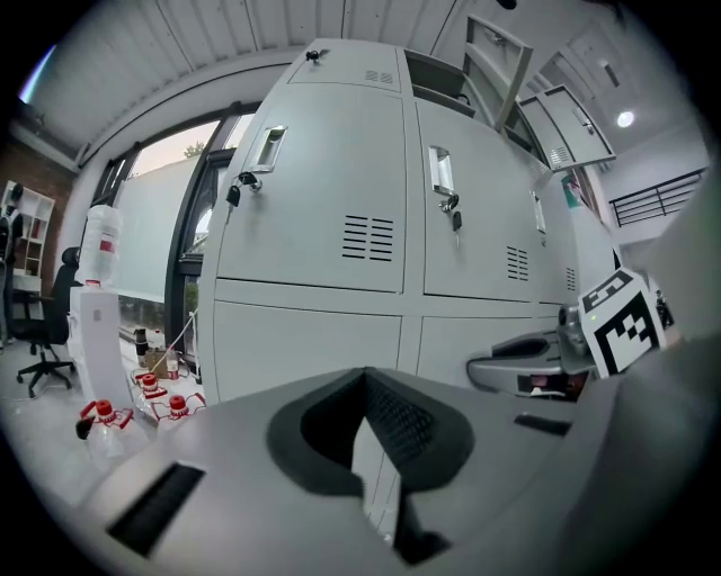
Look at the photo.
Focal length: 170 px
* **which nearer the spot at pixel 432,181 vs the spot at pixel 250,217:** The spot at pixel 250,217
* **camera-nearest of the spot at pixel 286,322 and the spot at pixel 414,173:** The spot at pixel 286,322
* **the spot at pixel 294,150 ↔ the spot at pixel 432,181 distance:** 227 mm
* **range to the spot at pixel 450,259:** 235 mm
